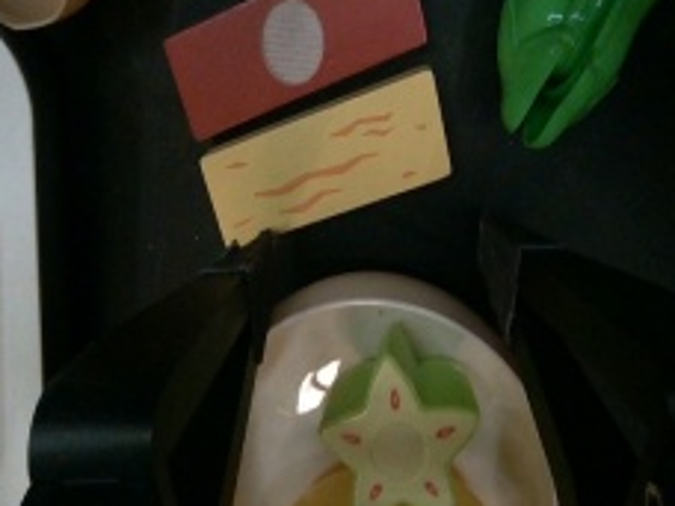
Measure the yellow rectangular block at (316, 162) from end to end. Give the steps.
Physical span ≈ 7.6 cm
Edge pixels: (211, 197), (438, 122)
Span in pixels = sqrt((438 - 211)^2 + (197 - 122)^2) = 239 px
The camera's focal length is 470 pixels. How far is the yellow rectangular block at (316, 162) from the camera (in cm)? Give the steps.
Distance from the camera = focal length * physical span / span in pixels = 470 * 7.6 / 239 = 14.9 cm
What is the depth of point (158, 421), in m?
0.071
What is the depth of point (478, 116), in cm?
14.6
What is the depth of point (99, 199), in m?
0.168
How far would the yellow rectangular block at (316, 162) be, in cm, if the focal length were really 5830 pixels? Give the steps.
Distance from the camera = focal length * physical span / span in pixels = 5830 * 7.6 / 239 = 185.4 cm
